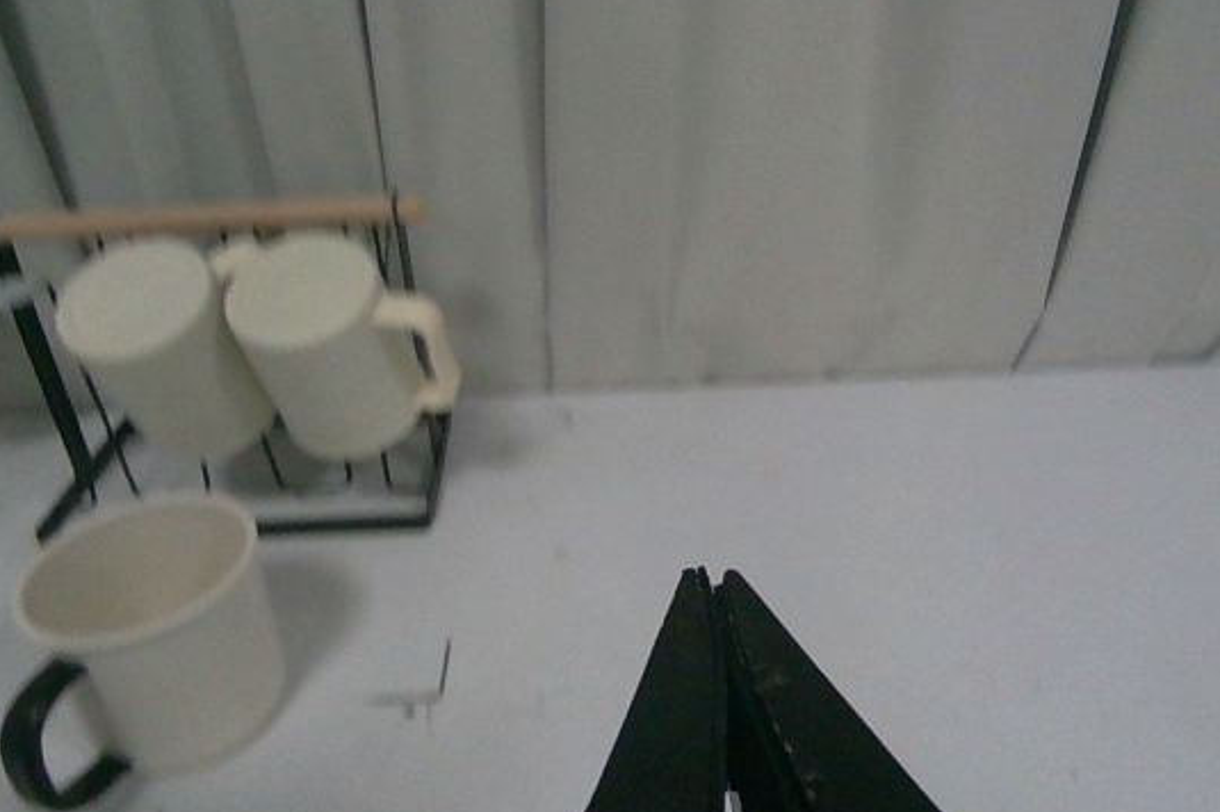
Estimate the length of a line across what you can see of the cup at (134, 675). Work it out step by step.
True size: about 11.5 cm
Edge pixels: (99, 511), (156, 774)
Size in pixels = sqrt((156 - 99)^2 + (774 - 511)^2) = 269 px
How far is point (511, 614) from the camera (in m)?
0.466
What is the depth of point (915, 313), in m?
0.625
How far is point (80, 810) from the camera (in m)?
0.374
